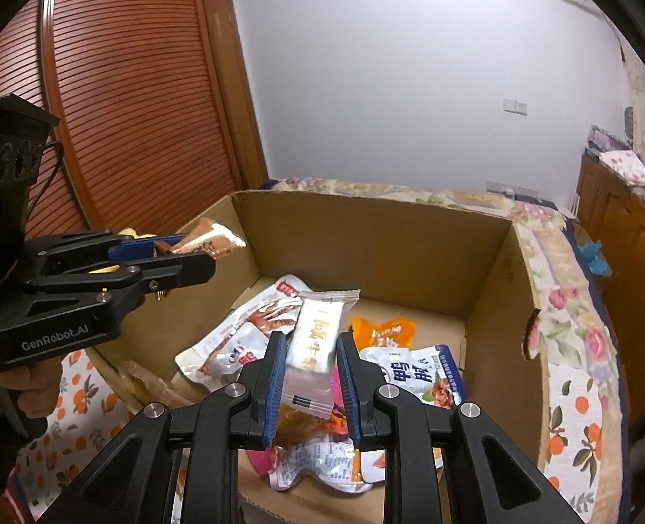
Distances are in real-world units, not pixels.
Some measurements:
The distance of pixel (433, 65) from pixel (257, 398) is about 1.92 m.
The camera is separated from pixel (304, 158) by 2.06 m.
Pixel (346, 115) appears at a camera distance of 1.73 m.
In camera coordinates, pixel (433, 65) has a depth of 1.28 m.
Pixel (240, 57) lies at roughly 1.57 m from the camera.
Between pixel (319, 282) and pixel (257, 398), the one that comes first in depth is pixel (257, 398).
Pixel (228, 63) appears at a camera distance of 1.49 m.
